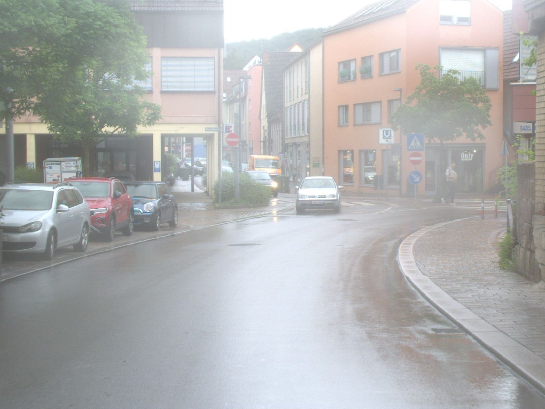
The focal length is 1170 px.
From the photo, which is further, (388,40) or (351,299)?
(388,40)

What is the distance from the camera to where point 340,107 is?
78.0 m

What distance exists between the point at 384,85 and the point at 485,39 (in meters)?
6.94

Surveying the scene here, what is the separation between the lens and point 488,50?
66590 millimetres

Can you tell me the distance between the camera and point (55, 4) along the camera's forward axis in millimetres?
16889

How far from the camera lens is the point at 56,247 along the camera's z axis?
22568 mm

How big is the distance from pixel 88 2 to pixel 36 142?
38.3m

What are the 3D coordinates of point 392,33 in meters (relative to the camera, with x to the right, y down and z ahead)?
(7.12, -10.03, 68.88)

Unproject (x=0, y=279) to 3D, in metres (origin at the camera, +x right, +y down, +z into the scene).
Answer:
(-4.43, 1.21, 19.11)

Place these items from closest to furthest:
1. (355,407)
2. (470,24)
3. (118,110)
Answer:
(355,407)
(118,110)
(470,24)

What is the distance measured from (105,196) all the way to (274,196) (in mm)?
22097

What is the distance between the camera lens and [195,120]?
170 feet

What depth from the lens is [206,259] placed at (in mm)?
22295

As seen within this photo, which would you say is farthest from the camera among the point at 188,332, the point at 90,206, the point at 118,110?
the point at 118,110

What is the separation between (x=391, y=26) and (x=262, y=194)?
22.9 meters

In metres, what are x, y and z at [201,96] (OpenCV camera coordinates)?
(-3.14, -4.75, 51.74)

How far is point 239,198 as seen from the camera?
50.1m

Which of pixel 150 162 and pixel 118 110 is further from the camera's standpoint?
pixel 150 162

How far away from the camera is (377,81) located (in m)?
71.5

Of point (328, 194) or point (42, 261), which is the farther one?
point (328, 194)

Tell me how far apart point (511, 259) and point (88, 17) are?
823 centimetres

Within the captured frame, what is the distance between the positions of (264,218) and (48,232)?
1108 inches

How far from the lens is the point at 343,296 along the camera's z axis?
15554mm
